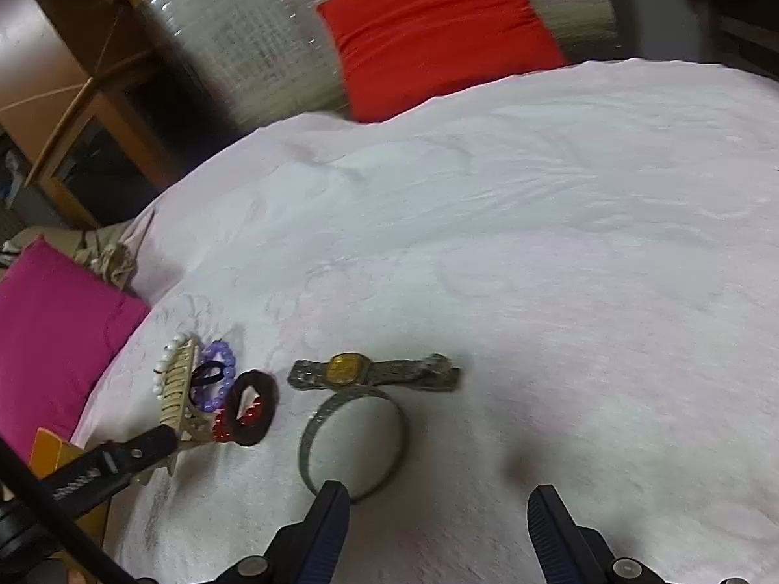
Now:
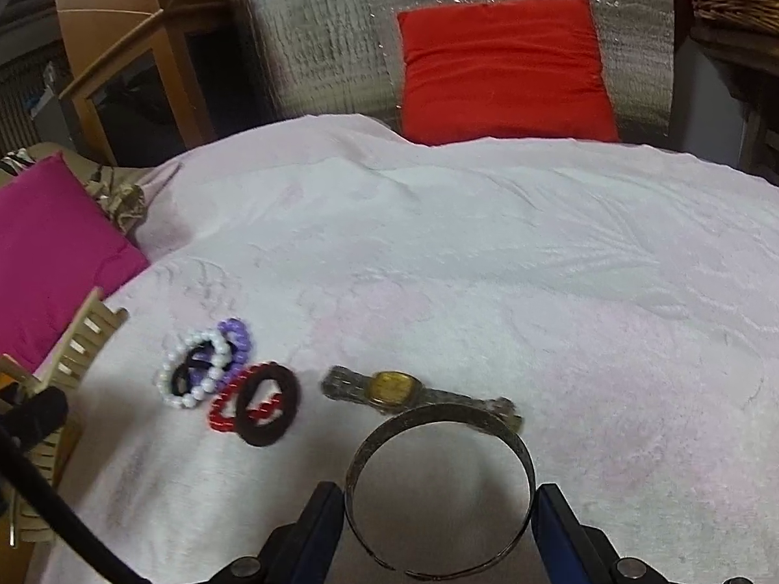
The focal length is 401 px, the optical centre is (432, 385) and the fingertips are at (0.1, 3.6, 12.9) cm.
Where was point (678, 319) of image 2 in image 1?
[616, 230]
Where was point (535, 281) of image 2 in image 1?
[466, 230]
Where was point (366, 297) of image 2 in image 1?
[317, 290]
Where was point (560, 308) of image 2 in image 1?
[490, 250]
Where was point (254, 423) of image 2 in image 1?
[245, 428]
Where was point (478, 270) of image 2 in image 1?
[412, 235]
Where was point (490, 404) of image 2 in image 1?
[424, 363]
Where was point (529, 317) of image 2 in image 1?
[460, 268]
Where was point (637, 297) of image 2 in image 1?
[569, 218]
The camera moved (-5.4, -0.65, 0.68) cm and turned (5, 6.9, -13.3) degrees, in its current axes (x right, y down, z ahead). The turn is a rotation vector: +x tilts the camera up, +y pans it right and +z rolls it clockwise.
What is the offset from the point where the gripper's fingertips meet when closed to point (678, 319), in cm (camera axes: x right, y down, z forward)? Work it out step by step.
Match in image 1: (616, 230)
Lens distortion: too large to triangulate
Estimated depth ≈ 21.0 cm
Right of the camera ≈ 15.1 cm
Down from the camera ≈ -4.0 cm
Offset = (right, down, depth) - fingertips = (15.1, -4.0, 21.0) - (0.1, 3.6, 12.9) = (15.0, -7.6, 8.1) cm
Between the fingers? no
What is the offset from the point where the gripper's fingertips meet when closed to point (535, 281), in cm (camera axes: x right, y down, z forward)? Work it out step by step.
Match in image 1: (466, 230)
Lens distortion: small
Without the rotation = (466, 230) rotated by (-5, -6.9, 13.3) degrees = (447, 276)
Shift in x = 447 - 535 = -88 px
Pixels from centre = 447 - 432 = 15 px
Depth = (focal length · move right - pixels from centre · move ahead) / shift = (401 · (-5.4) - 15 · 0.68) / (-88) = (-2165.4 - 10.2) / (-88) = -2175.6 / (-88) = 24.7 cm
Right of the camera ≈ 6.7 cm
Down from the camera ≈ -6.8 cm
Offset = (right, down, depth) - fingertips = (6.7, -6.8, 24.7) - (0.1, 3.6, 12.9) = (6.6, -10.4, 11.8) cm
Between the fingers? no
